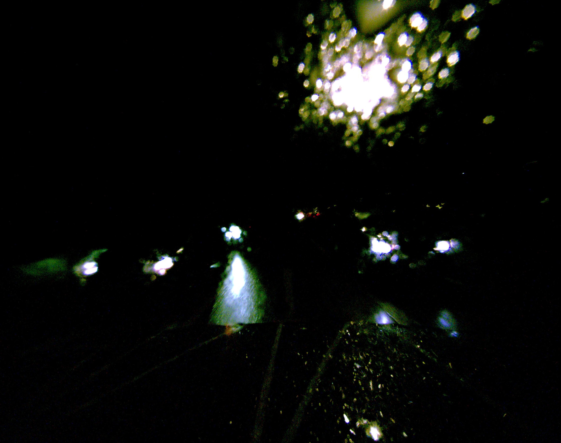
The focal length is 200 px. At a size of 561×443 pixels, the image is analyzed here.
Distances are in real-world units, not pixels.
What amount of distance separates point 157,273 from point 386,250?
15.9ft

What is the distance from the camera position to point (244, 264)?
7.42 m

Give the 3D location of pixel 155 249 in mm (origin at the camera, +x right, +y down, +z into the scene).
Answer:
(-2664, 555, 4165)

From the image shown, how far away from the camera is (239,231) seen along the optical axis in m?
11.0

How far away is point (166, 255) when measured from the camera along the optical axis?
3.76 meters

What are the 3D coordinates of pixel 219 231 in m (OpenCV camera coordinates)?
(-2.09, 0.27, 6.67)

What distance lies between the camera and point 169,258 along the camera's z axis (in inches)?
150

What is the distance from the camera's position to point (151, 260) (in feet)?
12.3

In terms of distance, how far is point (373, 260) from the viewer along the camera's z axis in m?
4.66

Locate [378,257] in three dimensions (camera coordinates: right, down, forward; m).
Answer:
(2.26, 0.79, 4.61)

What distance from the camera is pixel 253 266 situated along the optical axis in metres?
7.04

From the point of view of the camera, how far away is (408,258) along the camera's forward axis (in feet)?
14.4

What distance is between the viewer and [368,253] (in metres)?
4.71

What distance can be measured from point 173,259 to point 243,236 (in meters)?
7.82
